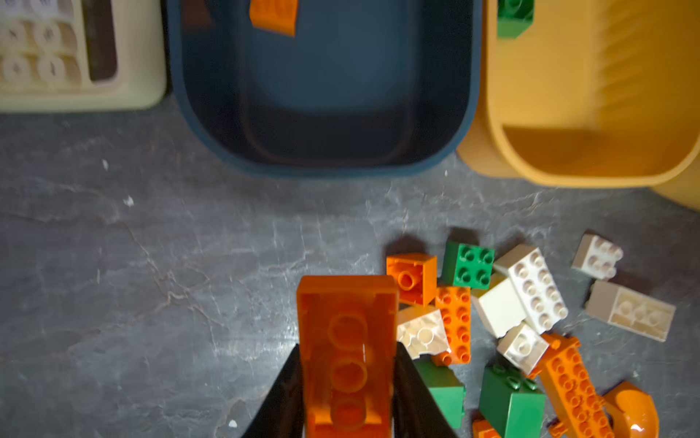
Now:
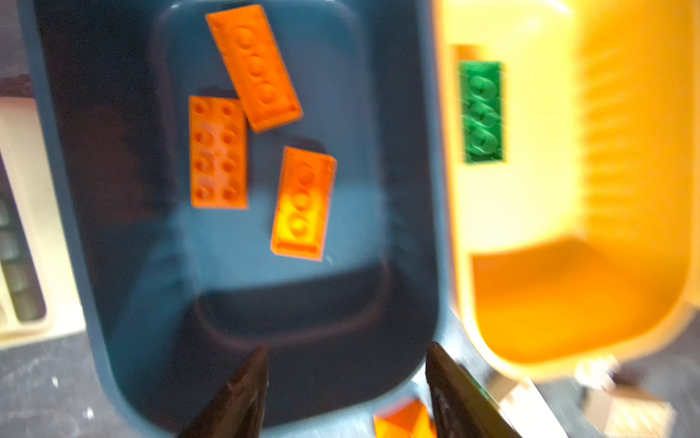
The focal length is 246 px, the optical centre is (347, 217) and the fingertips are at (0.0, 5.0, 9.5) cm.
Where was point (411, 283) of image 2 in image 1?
[438, 100]
